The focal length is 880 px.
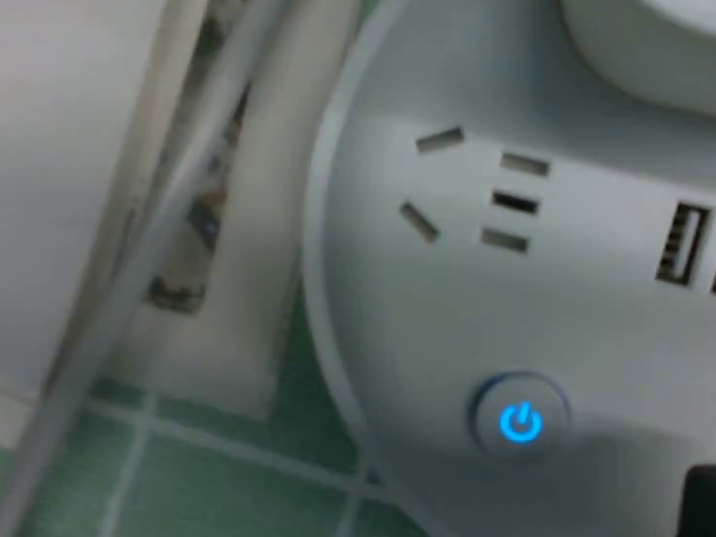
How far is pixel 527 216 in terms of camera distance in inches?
5.57

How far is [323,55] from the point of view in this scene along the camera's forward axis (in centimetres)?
17.2

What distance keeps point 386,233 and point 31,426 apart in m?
0.07

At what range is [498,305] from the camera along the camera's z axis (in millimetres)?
143

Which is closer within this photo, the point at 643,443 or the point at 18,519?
the point at 643,443

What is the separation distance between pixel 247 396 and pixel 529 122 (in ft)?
0.27

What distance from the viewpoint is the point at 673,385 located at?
0.455ft

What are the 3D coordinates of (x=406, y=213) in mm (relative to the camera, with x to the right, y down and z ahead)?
(8, -9, 146)

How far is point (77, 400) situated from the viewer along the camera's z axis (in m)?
0.16

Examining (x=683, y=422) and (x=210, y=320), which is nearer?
(x=683, y=422)

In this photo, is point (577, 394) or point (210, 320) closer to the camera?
point (577, 394)

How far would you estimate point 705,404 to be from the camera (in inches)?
5.43

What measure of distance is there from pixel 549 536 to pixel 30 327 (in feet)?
0.31

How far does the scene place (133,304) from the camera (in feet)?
0.51

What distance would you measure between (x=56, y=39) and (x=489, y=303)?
83 mm

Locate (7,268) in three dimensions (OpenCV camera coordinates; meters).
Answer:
(-0.059, 0.000, 0.153)

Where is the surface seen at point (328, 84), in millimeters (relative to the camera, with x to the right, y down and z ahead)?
(-5, -35, 172)

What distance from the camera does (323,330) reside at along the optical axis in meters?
0.15

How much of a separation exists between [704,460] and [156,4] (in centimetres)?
11.5

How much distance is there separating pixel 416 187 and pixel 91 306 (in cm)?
5.9

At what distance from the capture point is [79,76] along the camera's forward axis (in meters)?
0.15
